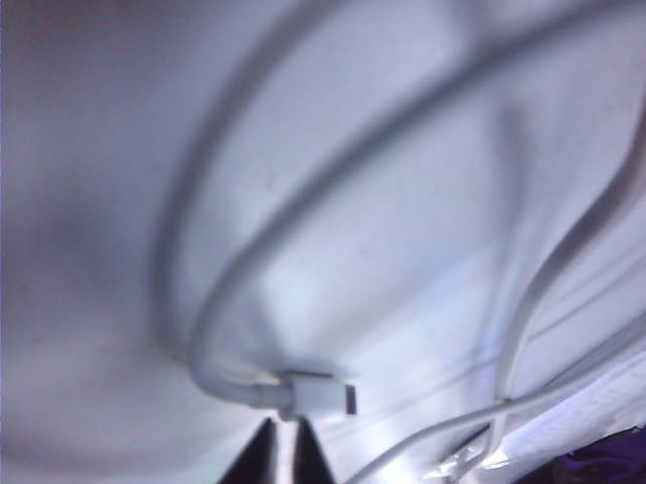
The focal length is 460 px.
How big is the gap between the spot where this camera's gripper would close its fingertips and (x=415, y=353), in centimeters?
4.2

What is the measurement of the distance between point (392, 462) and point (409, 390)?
0.074 m

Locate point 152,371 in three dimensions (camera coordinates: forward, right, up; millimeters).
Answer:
(83, -32, -23)

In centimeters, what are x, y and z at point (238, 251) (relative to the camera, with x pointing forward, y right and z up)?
(6.8, -1.4, -0.1)

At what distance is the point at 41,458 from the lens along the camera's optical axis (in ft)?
0.297

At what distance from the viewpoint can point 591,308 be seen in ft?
0.481

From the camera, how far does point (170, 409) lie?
0.095 m

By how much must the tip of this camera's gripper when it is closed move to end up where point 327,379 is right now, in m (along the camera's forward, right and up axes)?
(0.012, 0.008, 0.006)

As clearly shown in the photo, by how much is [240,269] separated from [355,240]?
2.0cm

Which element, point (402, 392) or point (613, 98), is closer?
point (613, 98)

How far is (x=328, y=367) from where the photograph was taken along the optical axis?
0.356 ft

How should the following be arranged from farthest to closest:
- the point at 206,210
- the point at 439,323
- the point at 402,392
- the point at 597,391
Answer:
the point at 597,391 > the point at 402,392 > the point at 439,323 > the point at 206,210

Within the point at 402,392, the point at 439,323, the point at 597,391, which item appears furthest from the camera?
the point at 597,391

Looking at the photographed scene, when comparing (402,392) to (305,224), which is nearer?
(305,224)

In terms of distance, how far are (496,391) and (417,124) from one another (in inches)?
5.38

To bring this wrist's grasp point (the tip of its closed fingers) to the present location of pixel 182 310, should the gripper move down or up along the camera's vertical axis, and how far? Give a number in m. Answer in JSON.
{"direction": "up", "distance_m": 0.027}

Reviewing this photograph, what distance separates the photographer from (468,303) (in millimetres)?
111

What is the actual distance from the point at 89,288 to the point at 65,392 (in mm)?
27

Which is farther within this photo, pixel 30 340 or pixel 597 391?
pixel 597 391

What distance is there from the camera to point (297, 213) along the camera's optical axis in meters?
0.067

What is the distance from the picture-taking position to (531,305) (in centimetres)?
12.3

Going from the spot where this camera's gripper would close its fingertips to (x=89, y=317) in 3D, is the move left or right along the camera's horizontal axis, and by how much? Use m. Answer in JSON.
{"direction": "left", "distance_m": 0.026}

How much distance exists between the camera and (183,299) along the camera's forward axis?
72mm

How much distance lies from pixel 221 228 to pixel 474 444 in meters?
0.200

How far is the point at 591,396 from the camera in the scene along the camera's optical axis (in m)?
0.206

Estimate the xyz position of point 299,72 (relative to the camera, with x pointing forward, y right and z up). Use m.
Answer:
(0.051, -0.004, 0.019)

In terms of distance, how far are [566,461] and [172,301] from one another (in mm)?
448
